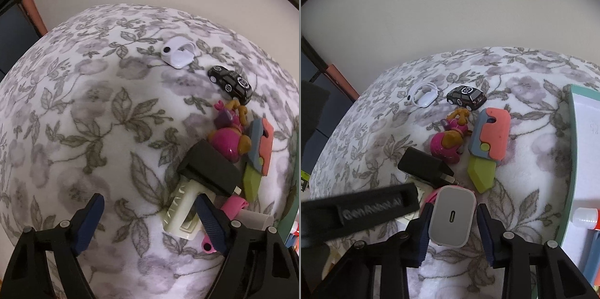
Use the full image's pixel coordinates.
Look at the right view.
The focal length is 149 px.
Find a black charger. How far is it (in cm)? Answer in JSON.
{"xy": [424, 168], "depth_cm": 14.9}
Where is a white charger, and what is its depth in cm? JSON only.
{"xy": [451, 216], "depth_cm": 10.0}
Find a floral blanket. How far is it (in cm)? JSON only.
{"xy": [523, 77], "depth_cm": 20.5}
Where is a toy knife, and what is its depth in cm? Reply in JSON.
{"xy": [487, 147], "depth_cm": 15.3}
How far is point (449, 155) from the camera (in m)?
0.163
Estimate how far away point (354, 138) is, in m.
0.341
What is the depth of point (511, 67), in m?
0.230
